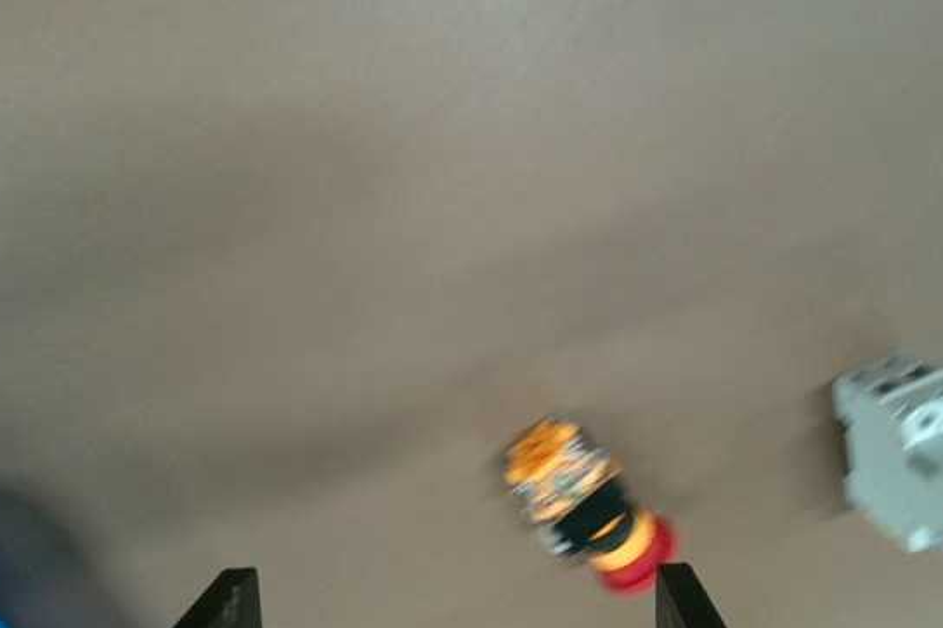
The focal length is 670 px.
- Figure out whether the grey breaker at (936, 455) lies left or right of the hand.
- Right.
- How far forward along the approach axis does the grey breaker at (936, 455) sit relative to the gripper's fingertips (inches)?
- 4.1 inches.
